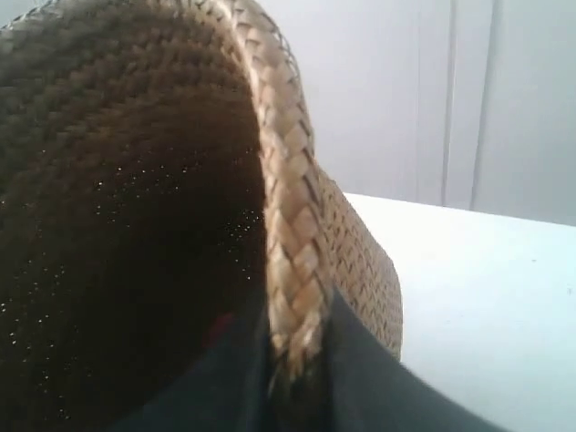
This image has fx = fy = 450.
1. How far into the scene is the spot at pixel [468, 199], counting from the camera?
1.046 m
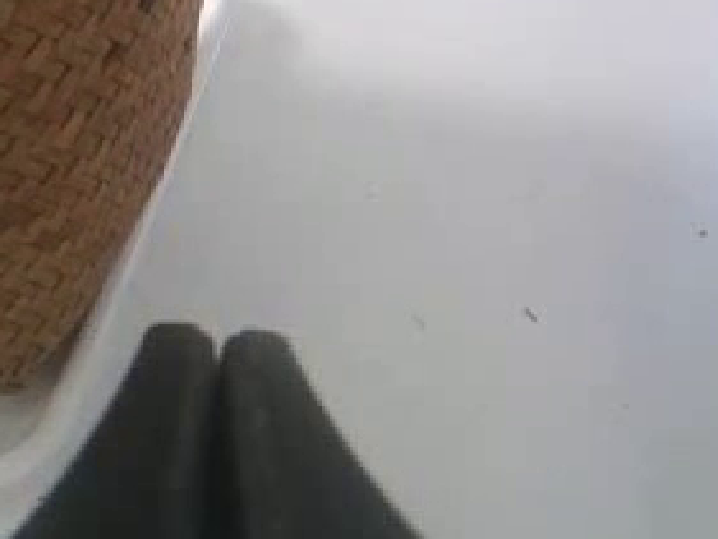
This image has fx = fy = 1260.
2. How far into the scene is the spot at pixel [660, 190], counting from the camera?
0.455 m
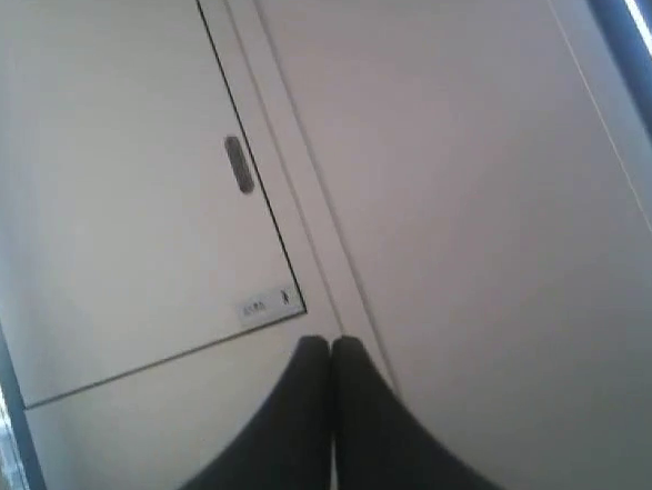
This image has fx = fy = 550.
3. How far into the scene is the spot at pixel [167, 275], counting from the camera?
1.046 m
